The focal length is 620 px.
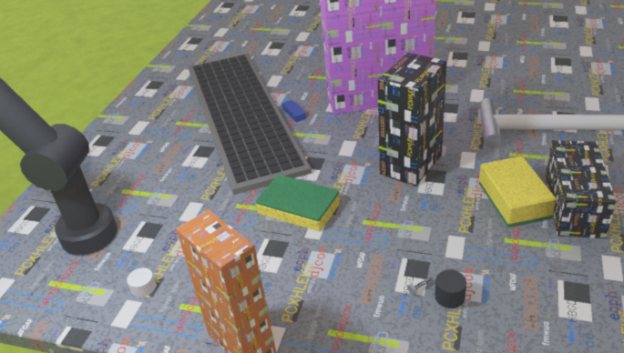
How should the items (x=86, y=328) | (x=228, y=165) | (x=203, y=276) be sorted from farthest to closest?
(x=228, y=165)
(x=86, y=328)
(x=203, y=276)

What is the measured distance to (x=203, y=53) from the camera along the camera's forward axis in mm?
1361

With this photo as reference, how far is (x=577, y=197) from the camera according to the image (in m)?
0.798

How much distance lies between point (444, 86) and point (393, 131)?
4.01 inches

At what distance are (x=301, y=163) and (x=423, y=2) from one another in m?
0.334

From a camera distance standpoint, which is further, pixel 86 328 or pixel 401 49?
pixel 401 49

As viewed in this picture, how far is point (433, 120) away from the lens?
92.0cm

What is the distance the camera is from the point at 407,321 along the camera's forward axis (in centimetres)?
75.1

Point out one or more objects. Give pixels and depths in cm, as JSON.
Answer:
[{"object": "box", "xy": [229, 288], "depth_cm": 62.3}, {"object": "sponge", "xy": [298, 202], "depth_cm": 90.1}, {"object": "keyboard", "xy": [246, 124], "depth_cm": 109.3}]

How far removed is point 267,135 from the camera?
1060 millimetres

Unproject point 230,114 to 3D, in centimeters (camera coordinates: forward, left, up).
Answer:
(112.3, 14.7, 11.3)

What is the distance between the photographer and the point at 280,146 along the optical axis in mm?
1030

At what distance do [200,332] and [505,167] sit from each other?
48.8 centimetres

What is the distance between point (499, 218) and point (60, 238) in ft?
2.043

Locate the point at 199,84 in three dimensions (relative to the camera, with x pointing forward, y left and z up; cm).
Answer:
(121.9, 22.1, 18.2)

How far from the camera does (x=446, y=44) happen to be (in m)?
1.298

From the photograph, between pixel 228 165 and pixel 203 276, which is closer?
pixel 203 276

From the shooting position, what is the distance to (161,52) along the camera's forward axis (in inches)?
54.39
